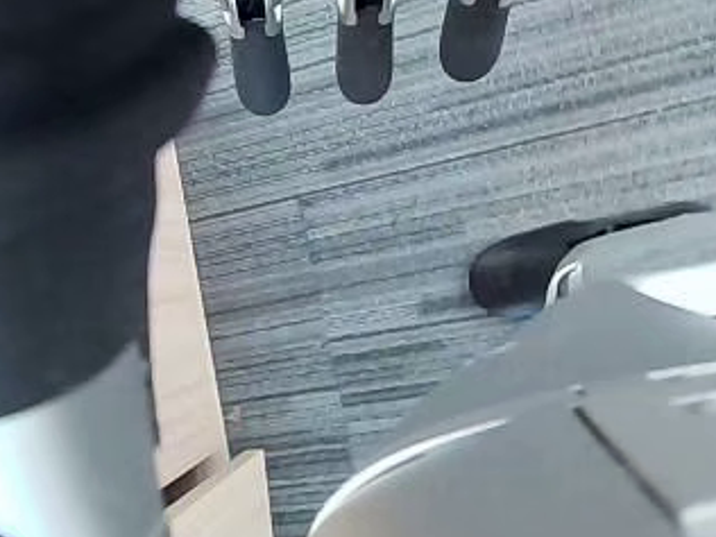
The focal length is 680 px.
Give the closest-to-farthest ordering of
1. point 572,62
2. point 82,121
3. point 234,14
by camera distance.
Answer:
point 82,121 < point 234,14 < point 572,62

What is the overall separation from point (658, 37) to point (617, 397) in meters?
0.492

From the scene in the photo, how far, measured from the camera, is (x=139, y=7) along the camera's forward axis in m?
0.049

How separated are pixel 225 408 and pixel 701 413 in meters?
0.575

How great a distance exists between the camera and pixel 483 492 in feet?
0.353

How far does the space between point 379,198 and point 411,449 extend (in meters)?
0.482

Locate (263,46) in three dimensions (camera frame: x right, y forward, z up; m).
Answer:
(-0.025, 0.179, 0.060)

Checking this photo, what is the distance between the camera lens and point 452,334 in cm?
59.6

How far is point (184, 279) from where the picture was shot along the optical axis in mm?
623

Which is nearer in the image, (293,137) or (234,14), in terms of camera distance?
(234,14)

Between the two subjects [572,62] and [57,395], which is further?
[572,62]

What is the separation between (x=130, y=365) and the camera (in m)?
0.063

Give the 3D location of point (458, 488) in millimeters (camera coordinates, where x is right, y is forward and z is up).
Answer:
(15, 110, -34)

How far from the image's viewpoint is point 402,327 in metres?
0.605

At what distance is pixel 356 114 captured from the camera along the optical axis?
59.8cm

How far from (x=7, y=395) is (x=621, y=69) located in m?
0.570

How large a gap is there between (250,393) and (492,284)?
9.59 inches

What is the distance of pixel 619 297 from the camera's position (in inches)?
9.49

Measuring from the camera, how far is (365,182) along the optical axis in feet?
1.971

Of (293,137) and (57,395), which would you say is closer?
(57,395)

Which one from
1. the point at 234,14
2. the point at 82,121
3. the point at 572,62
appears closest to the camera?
the point at 82,121

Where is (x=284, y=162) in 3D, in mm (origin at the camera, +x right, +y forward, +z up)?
(-68, 616, 97)

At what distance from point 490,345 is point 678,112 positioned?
0.756 ft
